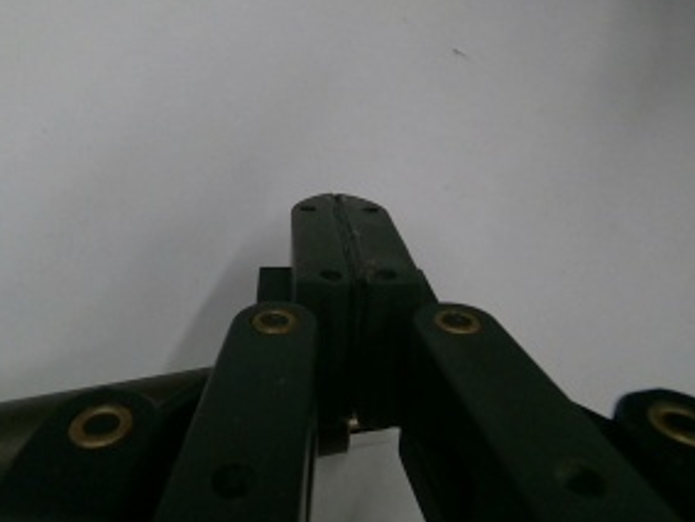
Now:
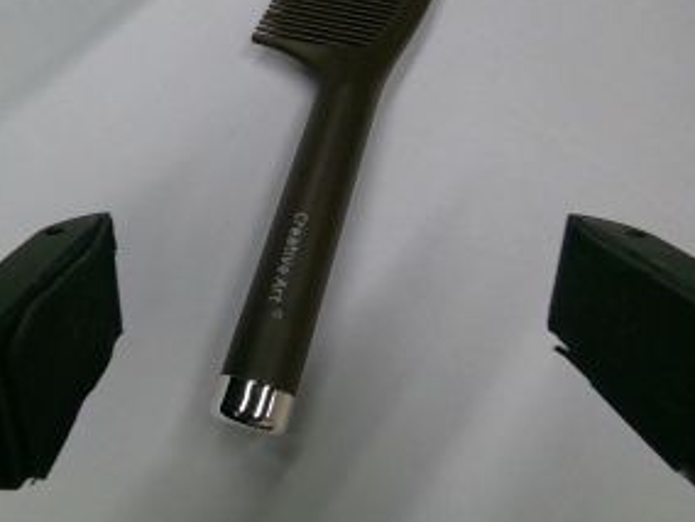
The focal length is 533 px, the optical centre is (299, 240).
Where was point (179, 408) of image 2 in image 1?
out of view
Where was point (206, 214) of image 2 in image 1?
out of view
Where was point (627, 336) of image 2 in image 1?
on the gripper
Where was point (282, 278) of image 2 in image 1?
out of view
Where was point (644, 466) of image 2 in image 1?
out of view
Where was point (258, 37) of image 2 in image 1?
out of view
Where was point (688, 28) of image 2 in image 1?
[442, 198]
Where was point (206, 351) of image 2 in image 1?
out of view
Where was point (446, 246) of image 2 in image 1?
out of view
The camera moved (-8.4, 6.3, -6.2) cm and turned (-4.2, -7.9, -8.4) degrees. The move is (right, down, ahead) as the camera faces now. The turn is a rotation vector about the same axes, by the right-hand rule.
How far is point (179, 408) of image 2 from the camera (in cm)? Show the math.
Same point in image 1: out of view, so can't triangulate
Estimated depth ≈ 13.8 cm
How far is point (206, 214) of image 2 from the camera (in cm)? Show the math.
Same point in image 1: out of view, so can't triangulate
Estimated depth ≈ 15.6 cm
